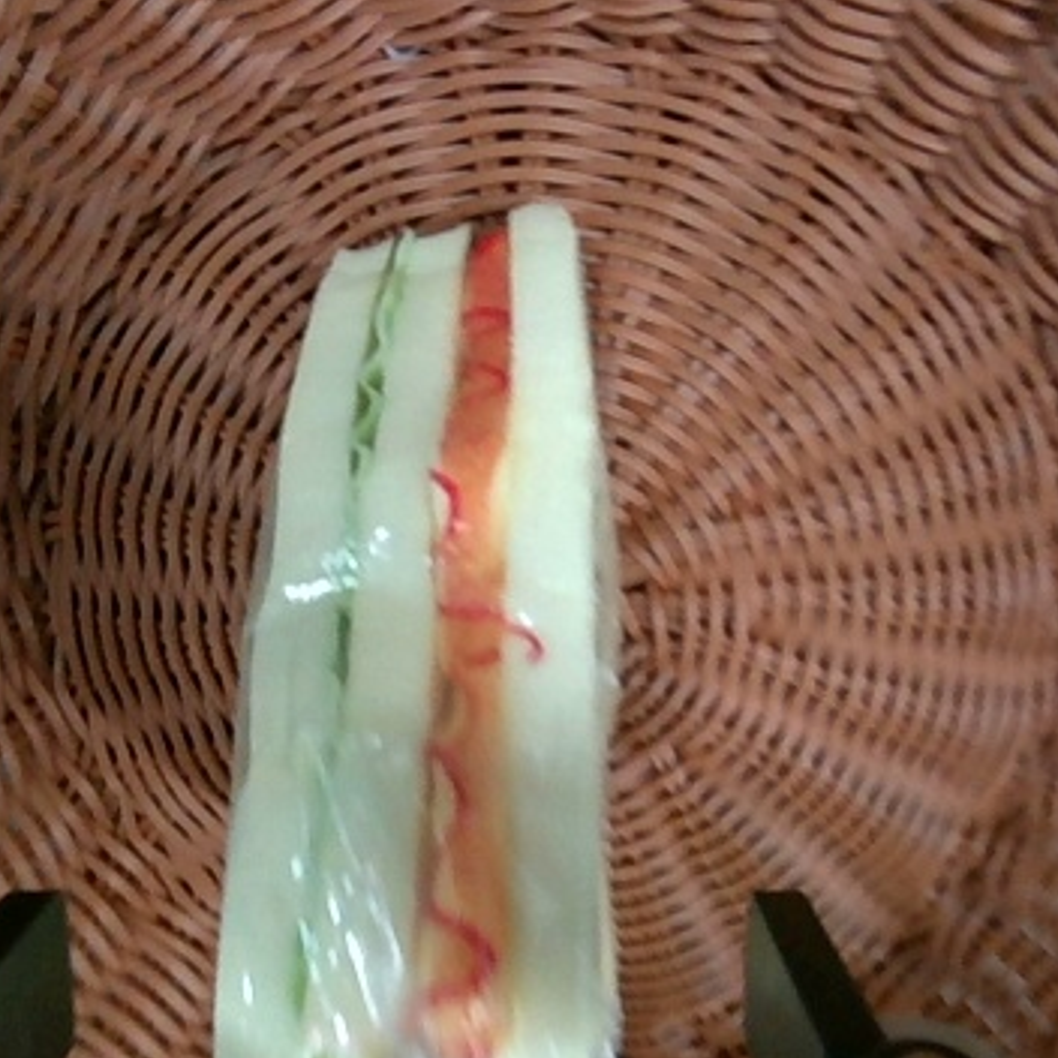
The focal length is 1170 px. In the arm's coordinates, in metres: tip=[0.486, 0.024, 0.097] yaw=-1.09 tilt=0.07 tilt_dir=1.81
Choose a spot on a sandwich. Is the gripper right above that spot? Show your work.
Sandwich: pixel (425, 719)
Where the gripper would land: (460, 930)
Error right in the image ≈ -0.003 m
Error up in the image ≈ 0.032 m
Image right, in the arm's axes = (cos(yaw), sin(yaw)) = (cos(-1.09), sin(-1.09)) = (0.462, -0.887)
Image up, in the arm's axes = (-sin(yaw), cos(yaw)) = (0.887, 0.462)
Move = error right × image right + error up × image up = -0.003 × (0.462, -0.887) + 0.032 × (0.887, 0.462) = (0.027, 0.017) m
Goal = tip + move = (0.486, 0.024) + (0.027, 0.017) = (0.513, 0.041) m
Distance to move = √(0.027² + 0.017²) = 0.032 m
Lined up (within 0.02 m)? 0.032 ≥ 0.02, so no
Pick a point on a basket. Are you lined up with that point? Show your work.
Basket: pixel (1020, 275)
Where the gripper would land: (460, 930)
Error right in the image ≈ 0.098 m
Error up in the image ≈ 0.095 m
Image right, in the arm's axes = (cos(yaw), sin(yaw)) = (cos(-1.09), sin(-1.09)) = (0.462, -0.887)
Image up, in the arm's axes = (-sin(yaw), cos(yaw)) = (0.887, 0.462)
Move = error right × image right + error up × image up = 0.098 × (0.462, -0.887) + 0.095 × (0.887, 0.462) = (0.130, -0.043) m
Goal = tip + move = (0.486, 0.024) + (0.130, -0.043) = (0.616, -0.019) m
Distance to move = √(0.130² + (-0.043)²) = 0.137 m
Lined up (within 0.02 m)? 0.137 ≥ 0.02, so no
